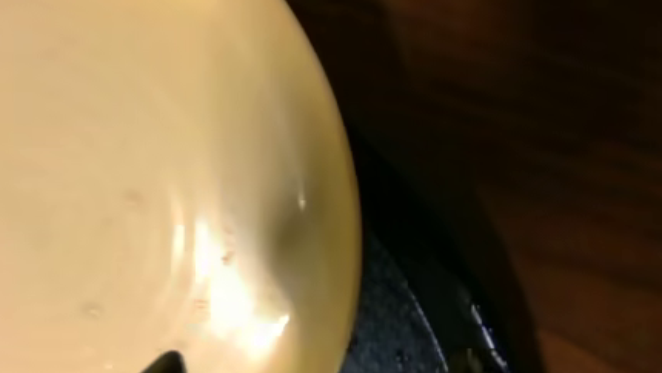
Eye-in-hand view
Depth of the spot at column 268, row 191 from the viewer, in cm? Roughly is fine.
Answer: 13 cm
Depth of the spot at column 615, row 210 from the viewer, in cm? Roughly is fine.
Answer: 15 cm
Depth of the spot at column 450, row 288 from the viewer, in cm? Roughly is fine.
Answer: 15 cm
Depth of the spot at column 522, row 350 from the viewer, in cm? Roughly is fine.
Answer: 15 cm
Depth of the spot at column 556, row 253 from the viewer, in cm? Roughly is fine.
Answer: 15 cm
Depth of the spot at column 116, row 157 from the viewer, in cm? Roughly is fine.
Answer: 14 cm
